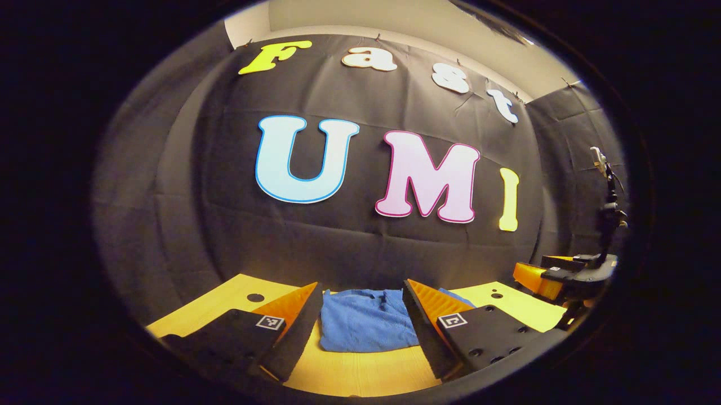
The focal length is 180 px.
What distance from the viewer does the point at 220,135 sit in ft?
1.568

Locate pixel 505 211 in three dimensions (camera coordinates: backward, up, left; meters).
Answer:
(-0.605, -0.021, -0.635)

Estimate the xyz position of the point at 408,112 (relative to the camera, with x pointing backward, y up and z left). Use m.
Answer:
(-0.553, 0.387, -0.172)

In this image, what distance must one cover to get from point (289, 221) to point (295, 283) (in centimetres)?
25.4

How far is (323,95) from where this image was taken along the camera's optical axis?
0.519 meters

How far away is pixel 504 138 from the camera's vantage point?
2.002 ft

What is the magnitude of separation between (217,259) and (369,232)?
60.2cm

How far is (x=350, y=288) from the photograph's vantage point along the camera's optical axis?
0.568m

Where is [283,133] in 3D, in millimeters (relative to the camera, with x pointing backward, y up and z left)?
(-506, 275, 253)

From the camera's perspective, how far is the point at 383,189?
0.552 meters

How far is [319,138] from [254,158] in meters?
0.228

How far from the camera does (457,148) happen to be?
554 mm

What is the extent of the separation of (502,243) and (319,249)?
767mm

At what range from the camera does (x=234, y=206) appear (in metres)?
0.504

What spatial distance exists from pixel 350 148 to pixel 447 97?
51.7 centimetres

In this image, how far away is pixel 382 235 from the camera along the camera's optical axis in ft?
1.849

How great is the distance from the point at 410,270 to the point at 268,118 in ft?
2.531

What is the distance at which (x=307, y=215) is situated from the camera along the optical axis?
53.9cm
